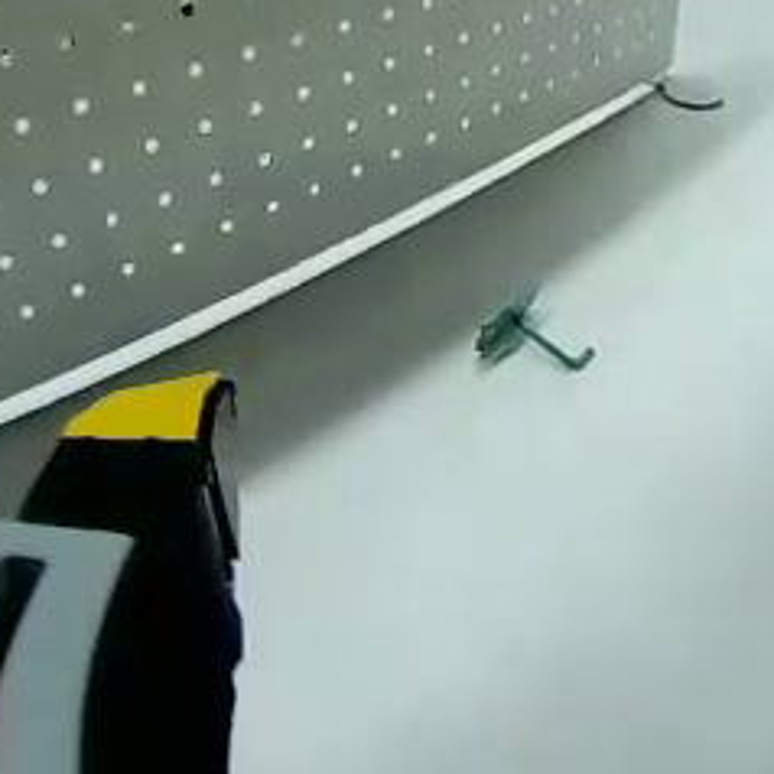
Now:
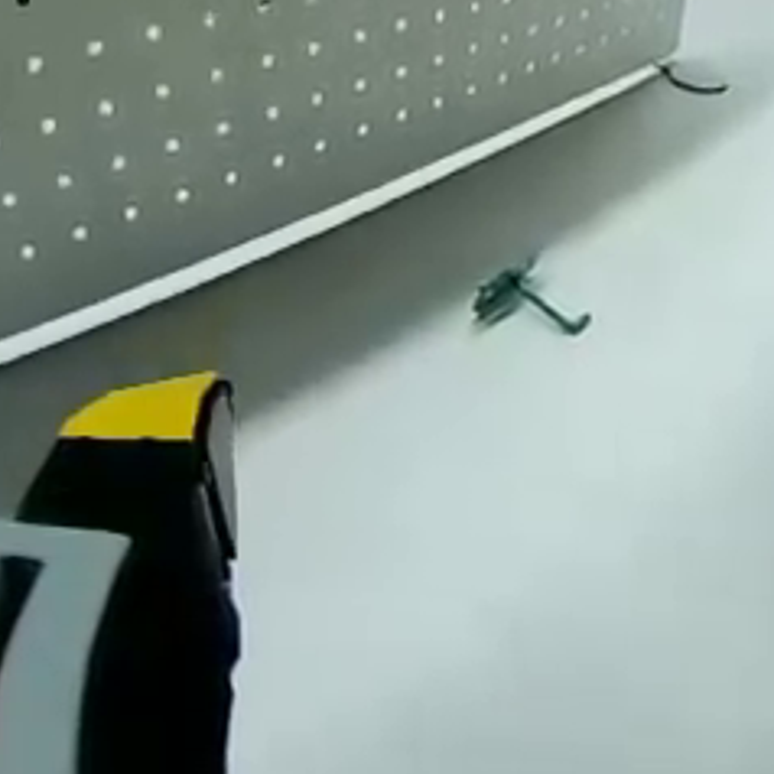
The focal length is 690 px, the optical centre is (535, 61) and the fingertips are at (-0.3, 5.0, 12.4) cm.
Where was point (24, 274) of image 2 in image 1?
[25, 334]
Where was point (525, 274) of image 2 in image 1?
[526, 311]
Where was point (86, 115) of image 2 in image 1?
[77, 174]
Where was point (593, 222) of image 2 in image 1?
[593, 252]
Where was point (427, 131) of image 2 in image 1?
[423, 167]
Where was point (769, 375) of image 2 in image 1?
[771, 398]
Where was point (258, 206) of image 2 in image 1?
[256, 254]
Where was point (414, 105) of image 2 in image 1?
[408, 142]
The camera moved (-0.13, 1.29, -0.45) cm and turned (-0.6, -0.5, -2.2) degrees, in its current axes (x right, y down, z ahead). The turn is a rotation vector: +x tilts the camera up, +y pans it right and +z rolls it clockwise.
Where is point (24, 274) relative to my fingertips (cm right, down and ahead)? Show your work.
In image 1: (25, 334)
Lens distortion: too large to triangulate
Depth ≈ 22.0 cm
Right of the camera ≈ -21.4 cm
Down from the camera ≈ 9.0 cm
From the fingertips = (right, down, depth) - fingertips = (-21.4, 9.0, 22.0) - (-0.3, 5.0, 12.4) = (-21.1, 4.0, 9.6) cm
Between the fingers? no
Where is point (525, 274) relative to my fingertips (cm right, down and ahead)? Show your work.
In image 1: (526, 311)
Lens distortion: too large to triangulate
Depth ≈ 32.1 cm
Right of the camera ≈ -0.5 cm
Down from the camera ≈ 10.3 cm
From the fingertips = (right, down, depth) - fingertips = (-0.5, 10.3, 32.1) - (-0.3, 5.0, 12.4) = (-0.2, 5.3, 19.7) cm
Between the fingers? no
